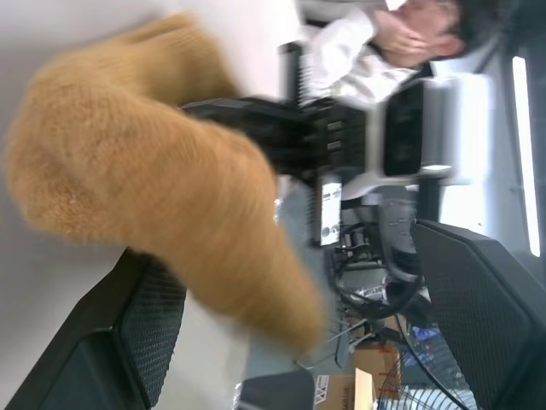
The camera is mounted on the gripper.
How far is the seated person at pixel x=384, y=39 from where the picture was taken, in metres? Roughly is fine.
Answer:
0.88 metres
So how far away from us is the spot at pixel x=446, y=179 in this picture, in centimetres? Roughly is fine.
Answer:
13 centimetres
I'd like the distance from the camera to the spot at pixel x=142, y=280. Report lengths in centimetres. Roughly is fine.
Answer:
6 centimetres
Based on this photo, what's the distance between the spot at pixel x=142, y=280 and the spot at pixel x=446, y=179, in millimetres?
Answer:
118 millimetres
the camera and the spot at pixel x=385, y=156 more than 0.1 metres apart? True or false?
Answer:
true
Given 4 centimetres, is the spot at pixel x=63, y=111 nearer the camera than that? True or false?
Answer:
false
